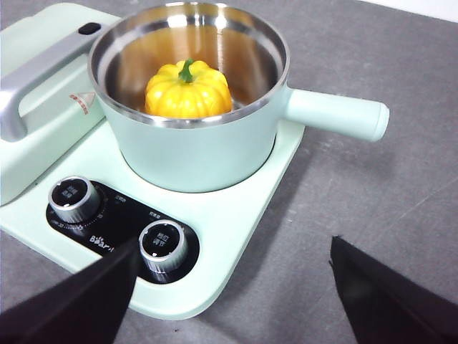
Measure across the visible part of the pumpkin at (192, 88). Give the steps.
Real span ≈ 7.6 cm
Endpoints: (145, 88), (229, 88)
Apparent span = 229 - 145 = 84 px
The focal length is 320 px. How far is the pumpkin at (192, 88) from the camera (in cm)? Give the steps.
Distance from the camera = focal length × real span / apparent span = 320 × 7.6 / 84 = 29.0 cm
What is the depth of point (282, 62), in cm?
26.0
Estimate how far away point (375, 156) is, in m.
0.380
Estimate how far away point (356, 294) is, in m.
0.100
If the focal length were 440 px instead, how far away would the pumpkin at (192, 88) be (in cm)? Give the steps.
Distance from the camera = focal length × real span / apparent span = 440 × 7.6 / 84 = 39.8 cm
